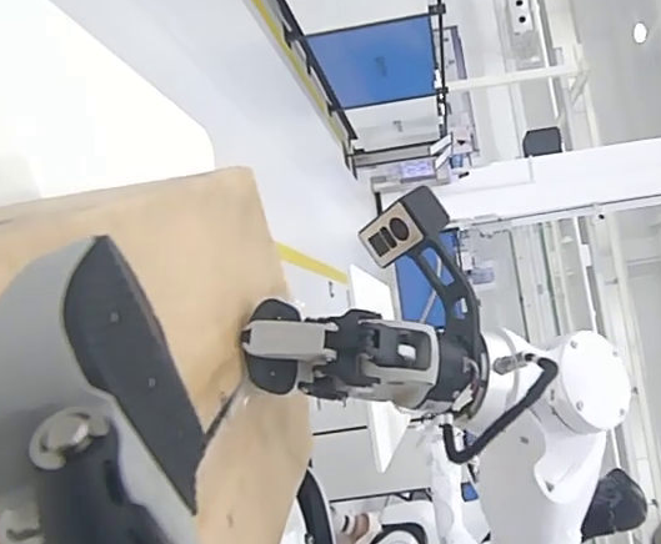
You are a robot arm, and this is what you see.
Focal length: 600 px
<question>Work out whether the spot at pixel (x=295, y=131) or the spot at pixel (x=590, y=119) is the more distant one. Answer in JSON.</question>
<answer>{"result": "spot at pixel (x=590, y=119)"}</answer>
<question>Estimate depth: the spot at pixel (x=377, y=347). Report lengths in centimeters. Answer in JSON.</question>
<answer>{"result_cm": 36.7}</answer>
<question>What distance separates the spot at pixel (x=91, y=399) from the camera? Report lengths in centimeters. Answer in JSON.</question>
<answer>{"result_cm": 8.8}</answer>
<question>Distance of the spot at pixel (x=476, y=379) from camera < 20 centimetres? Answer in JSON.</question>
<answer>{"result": false}</answer>
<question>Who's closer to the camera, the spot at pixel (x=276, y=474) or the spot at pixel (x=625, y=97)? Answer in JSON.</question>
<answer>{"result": "spot at pixel (x=276, y=474)"}</answer>
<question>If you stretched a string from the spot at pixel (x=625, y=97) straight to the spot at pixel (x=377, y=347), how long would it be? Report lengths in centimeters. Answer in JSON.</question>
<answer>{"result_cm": 677.8}</answer>
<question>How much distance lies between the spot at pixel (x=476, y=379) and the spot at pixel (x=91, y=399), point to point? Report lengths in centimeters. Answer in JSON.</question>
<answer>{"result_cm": 33.8}</answer>
